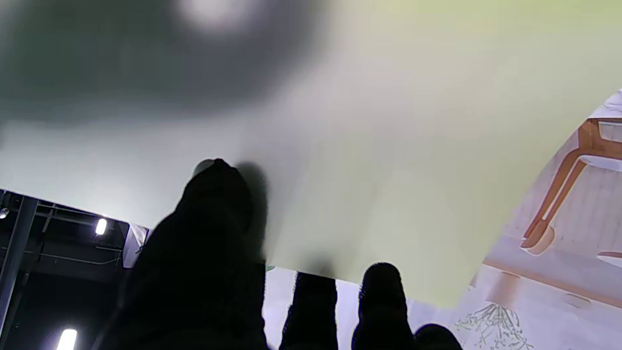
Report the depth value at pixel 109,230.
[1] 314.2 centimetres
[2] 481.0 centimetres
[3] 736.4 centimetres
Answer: 2
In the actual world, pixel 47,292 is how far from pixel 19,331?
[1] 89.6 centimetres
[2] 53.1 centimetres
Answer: 2
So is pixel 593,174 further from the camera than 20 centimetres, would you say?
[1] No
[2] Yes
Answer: 2
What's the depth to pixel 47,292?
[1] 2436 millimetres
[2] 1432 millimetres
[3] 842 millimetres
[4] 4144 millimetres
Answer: 4
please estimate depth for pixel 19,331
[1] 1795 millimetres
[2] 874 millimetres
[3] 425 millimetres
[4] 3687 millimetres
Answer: 4
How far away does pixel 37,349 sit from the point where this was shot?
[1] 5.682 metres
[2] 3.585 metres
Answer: 2
